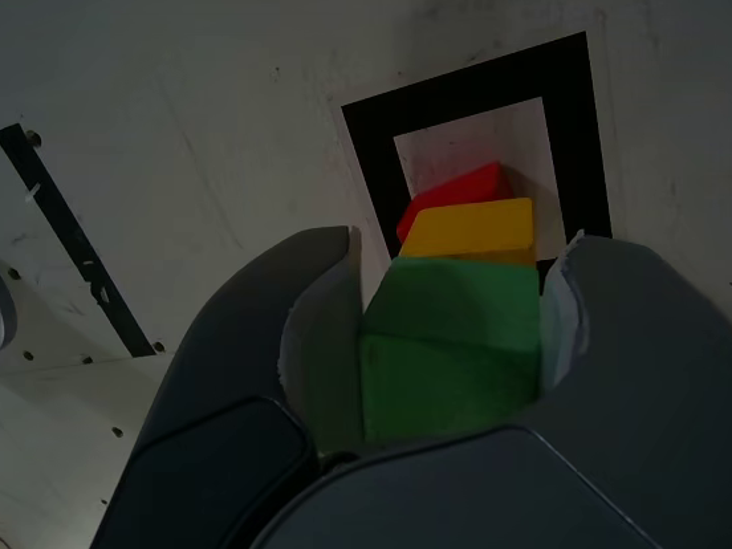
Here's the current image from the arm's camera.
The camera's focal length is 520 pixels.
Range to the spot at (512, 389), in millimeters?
101 millimeters
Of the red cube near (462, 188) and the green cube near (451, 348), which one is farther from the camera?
The red cube
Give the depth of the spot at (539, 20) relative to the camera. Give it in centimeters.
18.9 centimeters
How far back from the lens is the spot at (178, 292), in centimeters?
29.5 centimeters
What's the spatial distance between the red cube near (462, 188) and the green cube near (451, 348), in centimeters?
12.3 centimeters
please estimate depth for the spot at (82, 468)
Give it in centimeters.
41.5 centimeters
